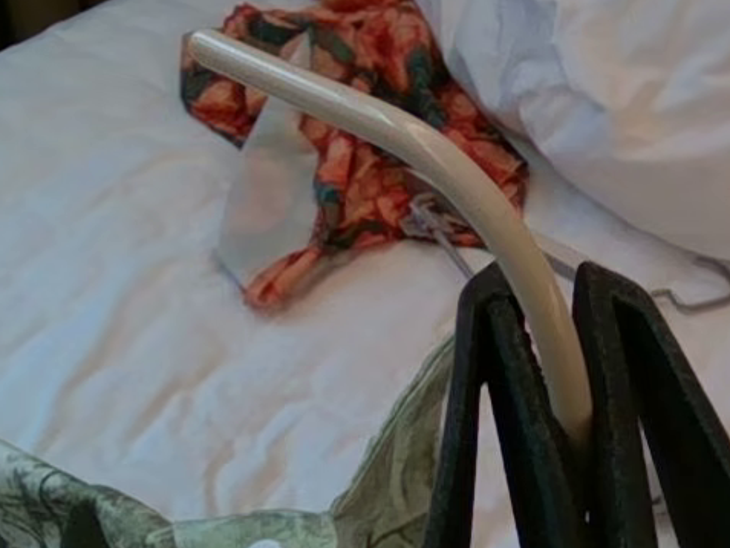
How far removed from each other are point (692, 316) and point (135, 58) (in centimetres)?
62.1

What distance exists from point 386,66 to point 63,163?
0.313 meters

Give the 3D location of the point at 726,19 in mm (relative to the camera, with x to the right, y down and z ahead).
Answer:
(289, -203, 767)

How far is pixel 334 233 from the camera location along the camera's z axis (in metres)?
0.844

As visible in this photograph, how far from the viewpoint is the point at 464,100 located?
3.112 feet

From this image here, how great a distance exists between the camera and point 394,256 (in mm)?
866

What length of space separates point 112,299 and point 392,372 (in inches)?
9.20

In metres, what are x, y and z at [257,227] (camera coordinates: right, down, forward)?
(-0.088, -0.038, 0.859)

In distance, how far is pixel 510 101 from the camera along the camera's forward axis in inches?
34.86

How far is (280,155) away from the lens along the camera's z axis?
905 millimetres

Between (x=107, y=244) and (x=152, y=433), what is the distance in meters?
0.205

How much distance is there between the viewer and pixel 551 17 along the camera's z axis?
840 mm

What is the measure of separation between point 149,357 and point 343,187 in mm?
219

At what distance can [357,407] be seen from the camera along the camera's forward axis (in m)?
0.746

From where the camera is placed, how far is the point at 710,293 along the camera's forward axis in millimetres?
840

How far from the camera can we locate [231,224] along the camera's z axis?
86.7cm

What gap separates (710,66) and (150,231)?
48.9cm

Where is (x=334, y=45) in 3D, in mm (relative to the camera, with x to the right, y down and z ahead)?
(-27, -221, 982)
